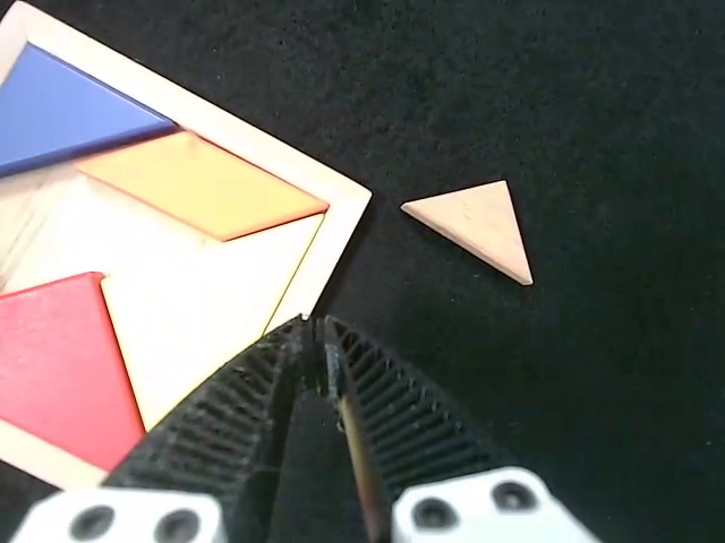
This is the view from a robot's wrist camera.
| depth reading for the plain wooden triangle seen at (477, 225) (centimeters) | 16.8 |
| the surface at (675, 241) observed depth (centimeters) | 18.0 |
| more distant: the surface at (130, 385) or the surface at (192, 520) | surface at (130, 385) |
